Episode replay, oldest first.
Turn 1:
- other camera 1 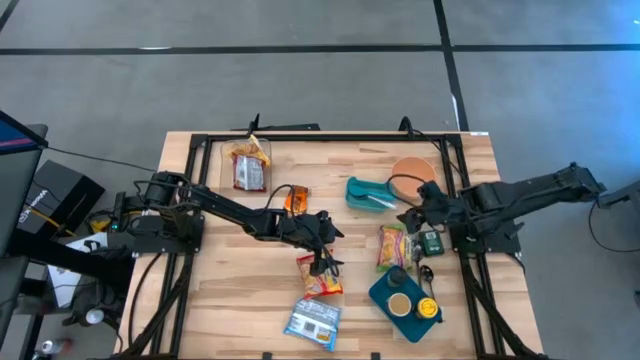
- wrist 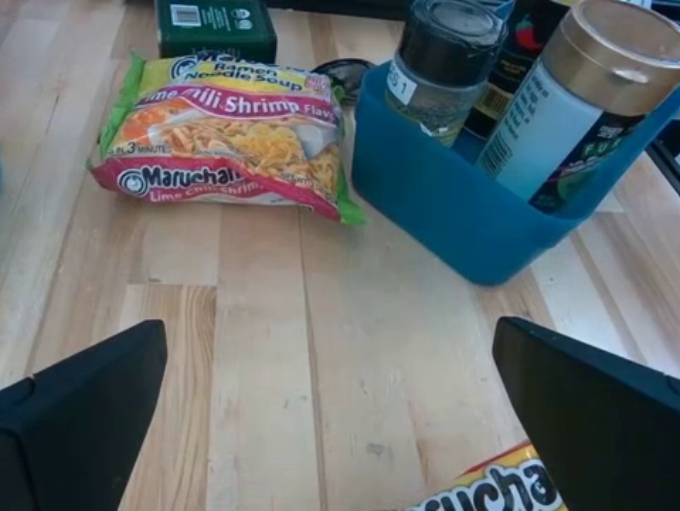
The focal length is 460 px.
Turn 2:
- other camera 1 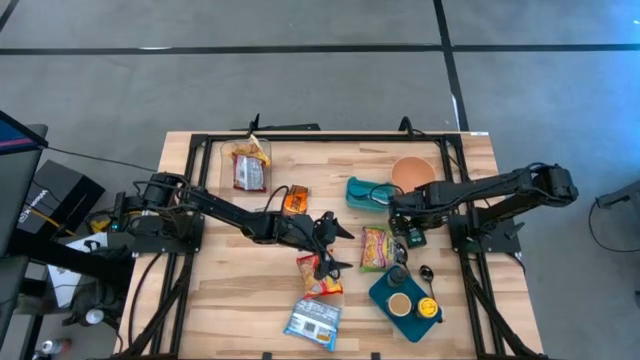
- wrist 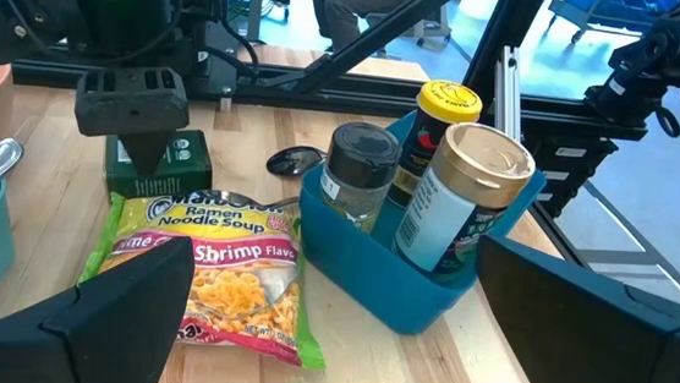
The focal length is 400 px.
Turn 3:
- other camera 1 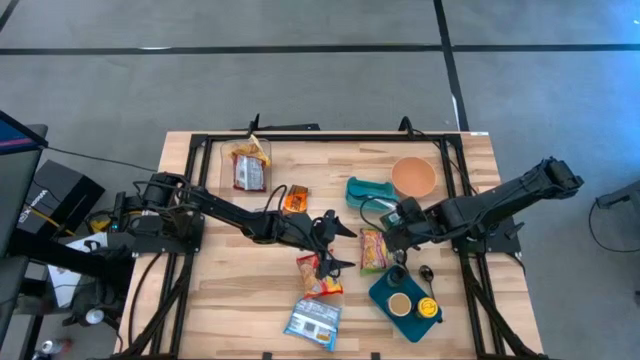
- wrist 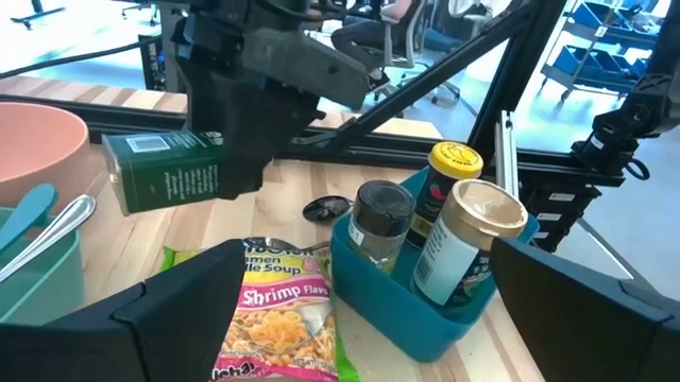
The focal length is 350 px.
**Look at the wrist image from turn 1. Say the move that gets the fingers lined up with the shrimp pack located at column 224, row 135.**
4.9 centimeters left, then 3.4 centimeters up.

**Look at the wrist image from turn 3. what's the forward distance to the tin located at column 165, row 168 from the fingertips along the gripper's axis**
8.3 centimeters.

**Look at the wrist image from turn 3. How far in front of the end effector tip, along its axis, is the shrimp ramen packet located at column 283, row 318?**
9.8 centimeters.

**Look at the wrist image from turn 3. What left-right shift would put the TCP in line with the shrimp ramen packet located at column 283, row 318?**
5.1 centimeters left.

